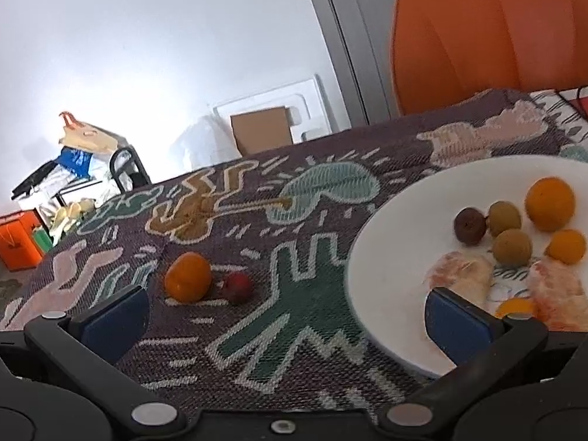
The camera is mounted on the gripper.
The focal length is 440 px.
Suppose the planner mirrors the frame horizontally. Which side, left or right, holds the small orange fruit @ (188,279)? right
Suppose a bug flipped the camera feed horizontally. Would the small orange fruit @ (188,279) then show up to the left or right of the tiny orange fruit @ (567,245)? right
Does the tiny orange fruit @ (567,245) come after or before the image centre in a right-to-left scan? before
Suppose scene points in front of the lens get negative z values. Which object's z is the maximum of the two, the tiny orange fruit @ (567,245) or the small orange fruit @ (188,279)? the tiny orange fruit
